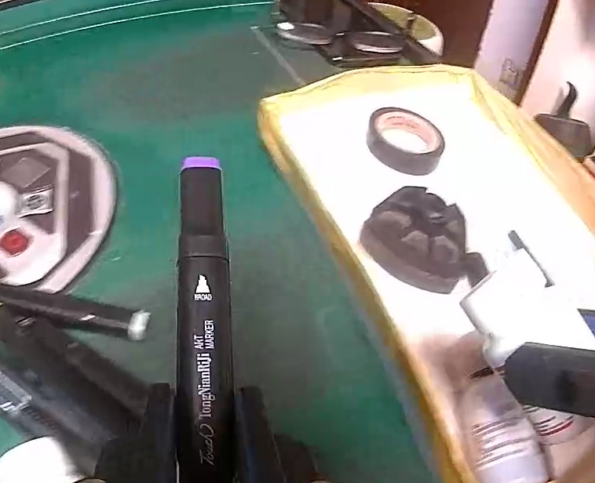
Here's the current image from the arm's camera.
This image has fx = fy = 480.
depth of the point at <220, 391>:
0.11 m
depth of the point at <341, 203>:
0.30 m
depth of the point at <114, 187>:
0.29 m
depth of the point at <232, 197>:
0.30 m
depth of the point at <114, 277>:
0.25 m
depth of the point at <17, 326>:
0.20 m
